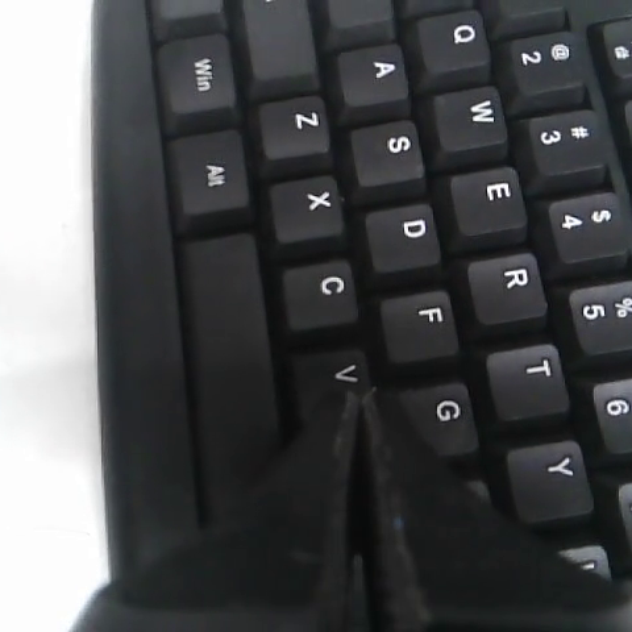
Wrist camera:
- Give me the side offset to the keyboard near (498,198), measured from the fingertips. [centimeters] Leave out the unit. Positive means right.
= +3.0
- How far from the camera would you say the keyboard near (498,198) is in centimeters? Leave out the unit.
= 13.7
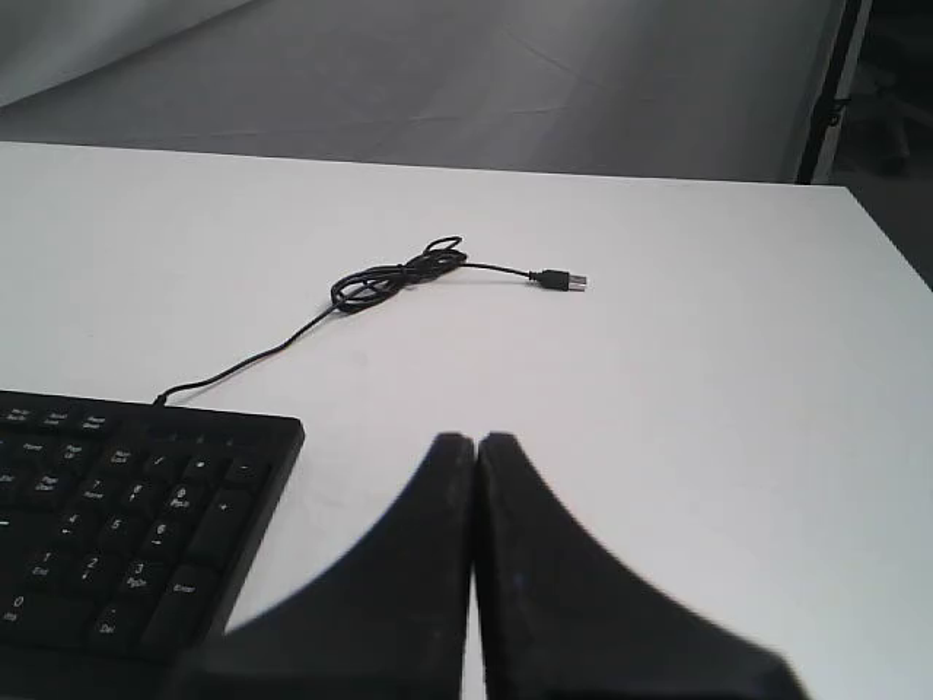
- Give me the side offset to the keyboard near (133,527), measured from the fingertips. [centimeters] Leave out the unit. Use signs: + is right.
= -13.4
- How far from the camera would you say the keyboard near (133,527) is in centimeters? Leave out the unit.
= 29.2
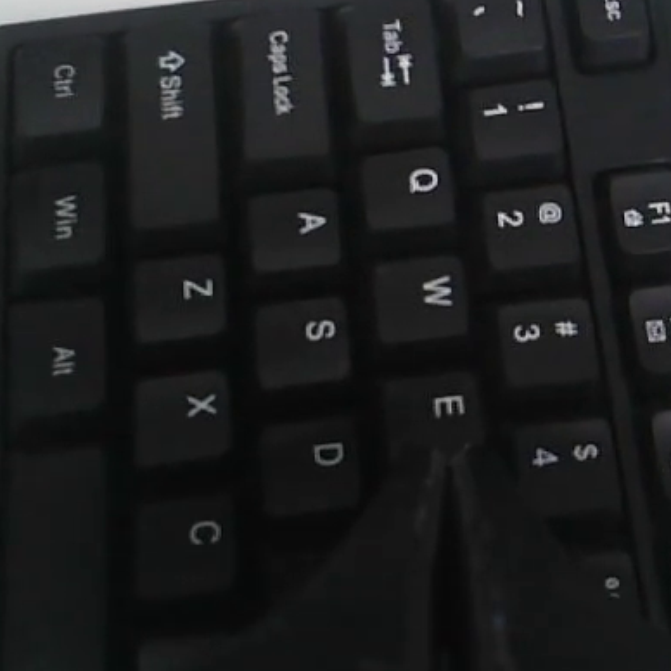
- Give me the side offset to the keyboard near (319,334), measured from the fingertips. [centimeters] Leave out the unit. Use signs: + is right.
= -2.0
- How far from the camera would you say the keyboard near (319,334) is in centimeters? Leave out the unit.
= 13.4
